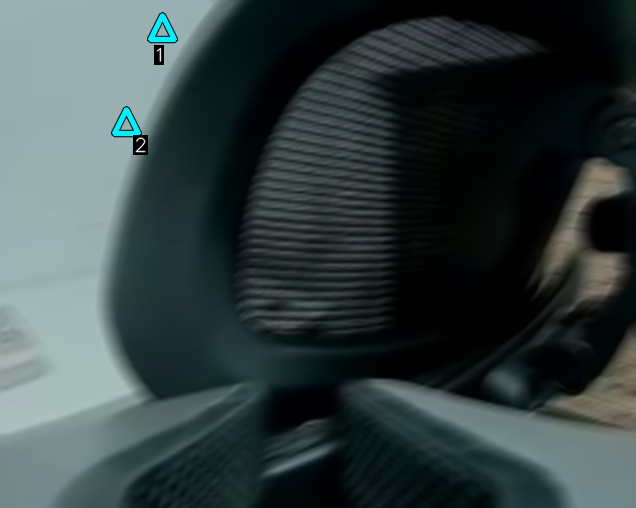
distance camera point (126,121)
95.7 cm.
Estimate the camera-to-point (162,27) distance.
94.8 cm.
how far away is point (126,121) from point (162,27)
32.6 cm.
